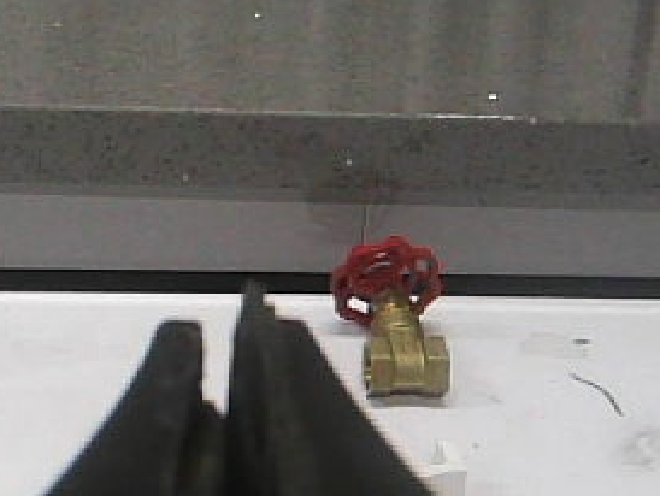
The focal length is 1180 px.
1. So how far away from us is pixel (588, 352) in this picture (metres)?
Approx. 0.565 m
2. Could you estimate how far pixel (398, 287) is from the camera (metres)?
Approx. 0.546 m
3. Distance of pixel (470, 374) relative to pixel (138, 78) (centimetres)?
Approx. 21.8 cm
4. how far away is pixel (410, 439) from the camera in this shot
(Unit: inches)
Approx. 19.2 in
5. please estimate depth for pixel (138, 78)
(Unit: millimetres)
Approx. 589 mm
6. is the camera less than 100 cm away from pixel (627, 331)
Yes
